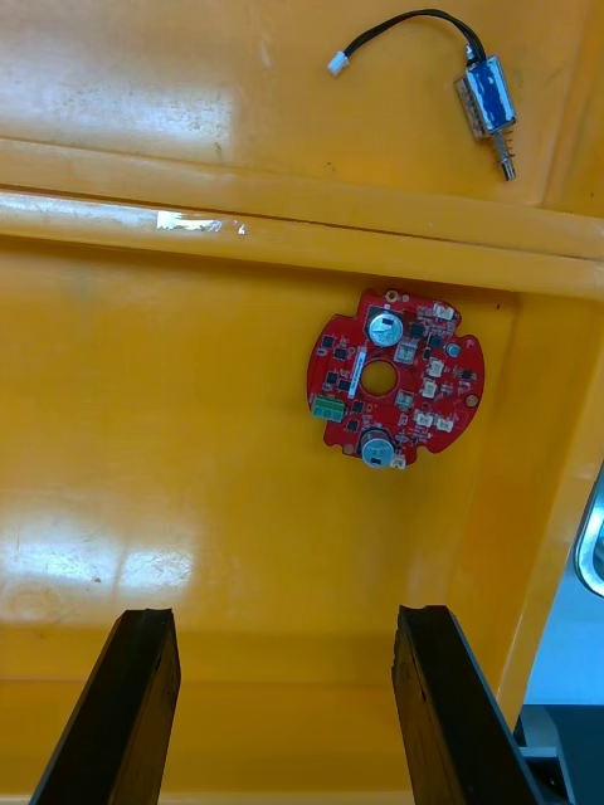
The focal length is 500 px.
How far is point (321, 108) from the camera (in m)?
0.23
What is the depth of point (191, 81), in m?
0.22
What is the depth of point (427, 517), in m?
0.29
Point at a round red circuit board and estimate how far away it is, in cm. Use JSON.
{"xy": [394, 376], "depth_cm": 26.1}
